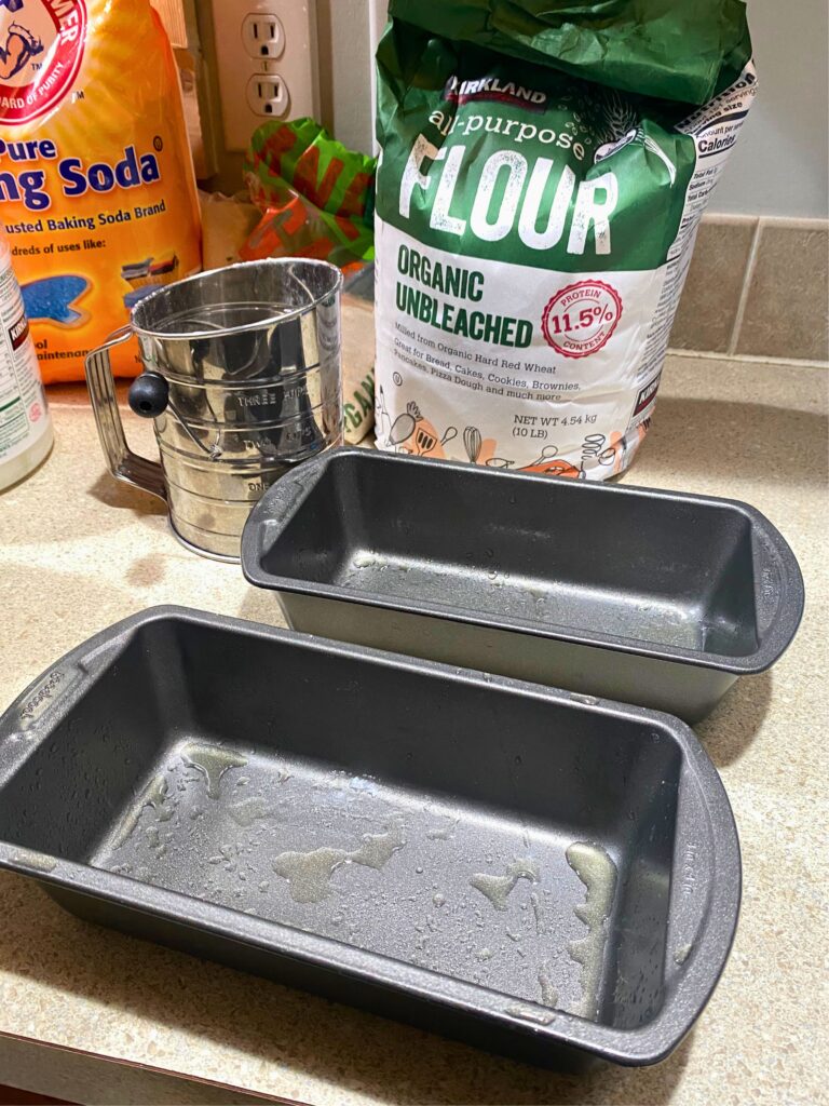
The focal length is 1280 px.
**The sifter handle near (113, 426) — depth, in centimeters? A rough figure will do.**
About 62 cm from the camera.

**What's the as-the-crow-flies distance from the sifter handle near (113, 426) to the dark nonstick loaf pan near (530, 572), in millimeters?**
They're about 213 mm apart.

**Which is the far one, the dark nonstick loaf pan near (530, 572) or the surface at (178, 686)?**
It would be the dark nonstick loaf pan near (530, 572).

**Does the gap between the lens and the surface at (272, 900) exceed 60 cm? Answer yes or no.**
No

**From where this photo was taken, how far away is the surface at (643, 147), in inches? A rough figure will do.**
I'd say 22 in.

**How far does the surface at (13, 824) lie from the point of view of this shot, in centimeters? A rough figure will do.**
It's roughly 45 cm from the lens.

